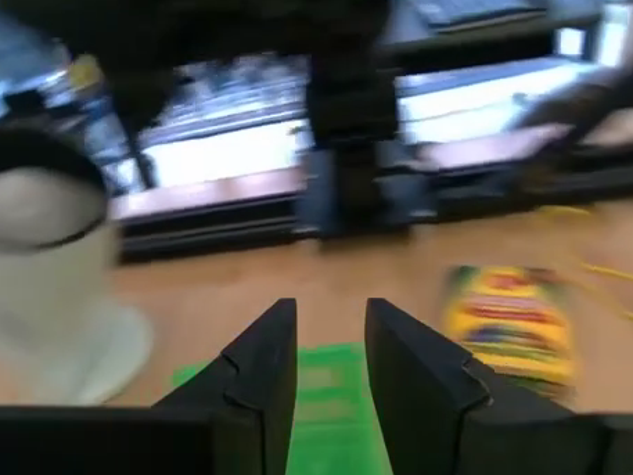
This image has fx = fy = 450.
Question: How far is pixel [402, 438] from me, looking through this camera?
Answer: about 8.1 cm

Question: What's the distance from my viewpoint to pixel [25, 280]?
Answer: about 24.1 cm

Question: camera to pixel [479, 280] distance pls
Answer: about 34.4 cm

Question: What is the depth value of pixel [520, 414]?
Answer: about 5.9 cm

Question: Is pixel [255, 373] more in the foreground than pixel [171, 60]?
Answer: yes

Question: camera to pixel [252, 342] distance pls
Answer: about 7.8 cm

